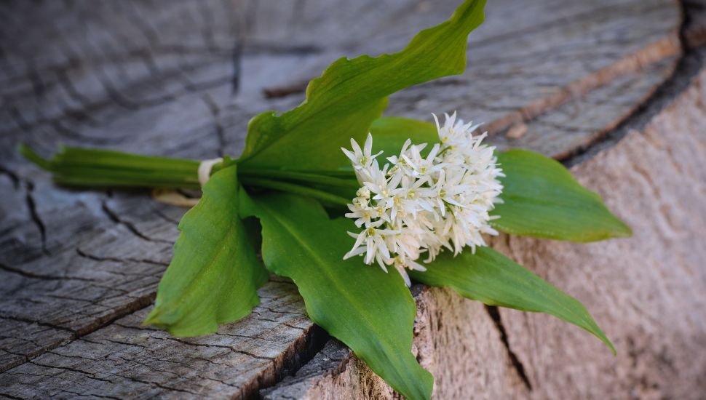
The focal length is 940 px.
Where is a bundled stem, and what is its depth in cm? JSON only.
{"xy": [177, 174], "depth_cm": 47.4}
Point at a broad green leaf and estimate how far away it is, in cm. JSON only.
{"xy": [524, 189], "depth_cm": 41.3}
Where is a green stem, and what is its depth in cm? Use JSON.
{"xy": [301, 177], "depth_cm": 38.7}
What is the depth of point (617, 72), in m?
0.528
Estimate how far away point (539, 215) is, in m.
0.405
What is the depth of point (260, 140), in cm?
39.3
